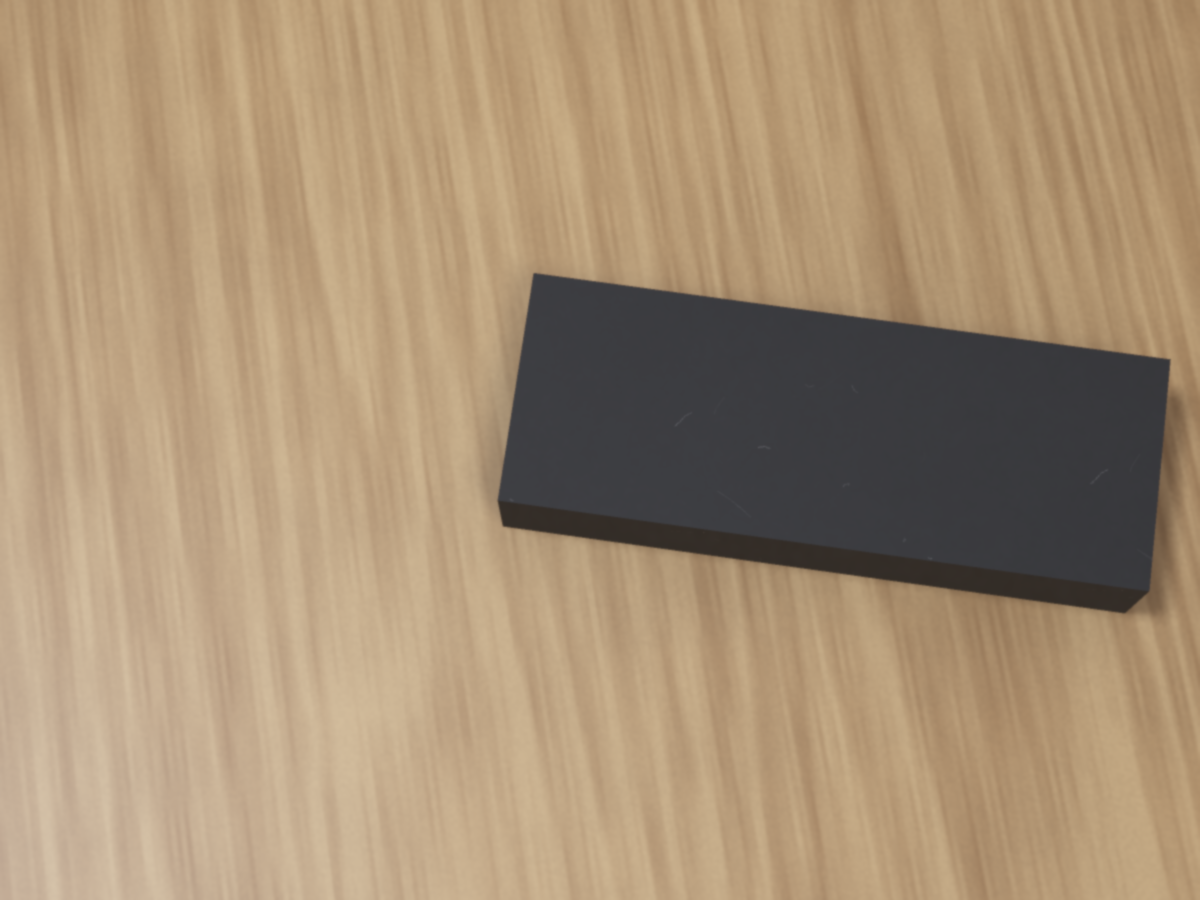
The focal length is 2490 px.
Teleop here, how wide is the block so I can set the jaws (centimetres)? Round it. about 4 centimeters
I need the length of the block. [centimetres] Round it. about 9 centimeters
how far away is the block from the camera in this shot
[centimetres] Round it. about 36 centimeters
